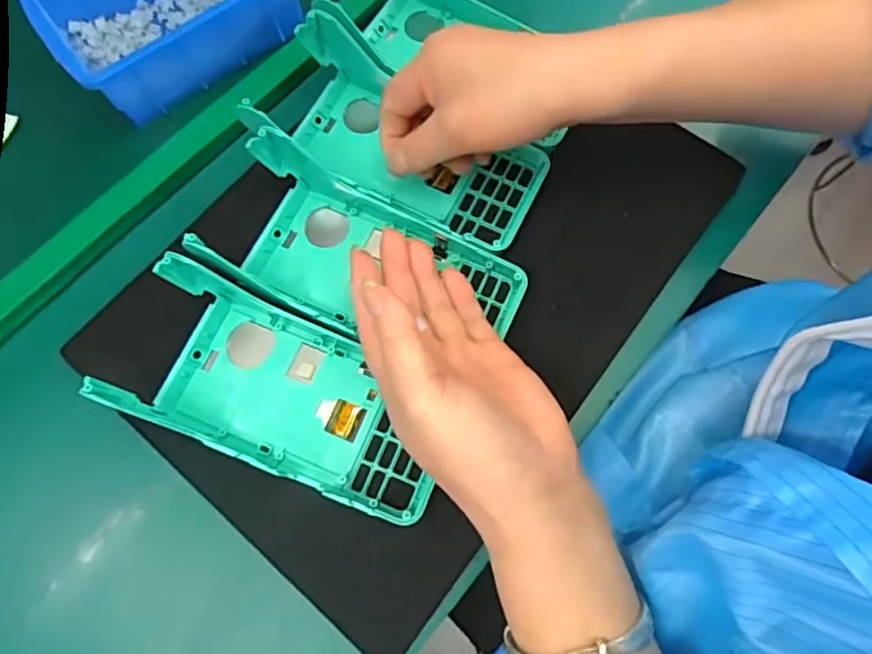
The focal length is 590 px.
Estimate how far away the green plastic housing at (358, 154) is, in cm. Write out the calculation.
Opposite edges: (295, 32), (535, 200)
Actual size ≈ 17.6 cm
Apparent size = √((535 − 295)² + (200 − 32)²) = 293 px
Distance = focal length × actual size / apparent size = 590 × 17.6 / 293 = 35.4 cm
